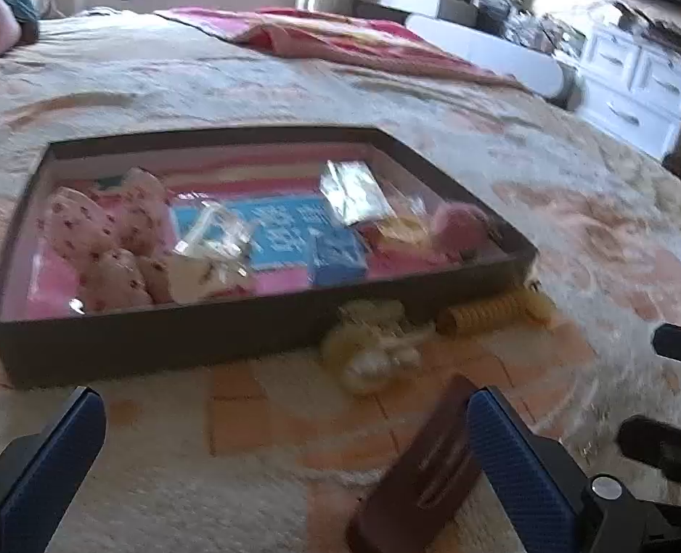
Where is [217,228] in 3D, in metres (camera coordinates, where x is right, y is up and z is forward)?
(-0.066, 0.026, 0.233)

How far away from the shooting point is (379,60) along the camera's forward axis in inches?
34.45

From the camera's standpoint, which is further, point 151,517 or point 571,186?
point 571,186

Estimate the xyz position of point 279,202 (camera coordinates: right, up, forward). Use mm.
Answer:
(-45, 55, 329)

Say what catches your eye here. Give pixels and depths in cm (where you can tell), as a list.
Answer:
- yellow spiral hair tie (491, 311)
- white dresser (640, 92): 132.7 cm
- red blanket (343, 34)
- brown oval hair clip (419, 480): 14.9 cm
- dark shallow box (167, 335): 17.4 cm

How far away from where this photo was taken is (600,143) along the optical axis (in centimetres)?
82.3

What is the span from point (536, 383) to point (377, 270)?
0.120 meters

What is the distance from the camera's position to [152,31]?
0.996 metres

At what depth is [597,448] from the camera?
7.56 inches

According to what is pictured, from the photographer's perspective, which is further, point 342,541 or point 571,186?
point 571,186

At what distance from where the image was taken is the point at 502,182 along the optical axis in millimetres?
475

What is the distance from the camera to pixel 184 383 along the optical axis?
0.183 m

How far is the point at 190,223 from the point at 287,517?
0.204m

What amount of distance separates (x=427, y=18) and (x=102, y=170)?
241.3 cm

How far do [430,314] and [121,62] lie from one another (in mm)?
721

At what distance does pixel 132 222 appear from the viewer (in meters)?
0.226

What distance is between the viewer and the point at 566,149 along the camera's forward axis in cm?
66.4
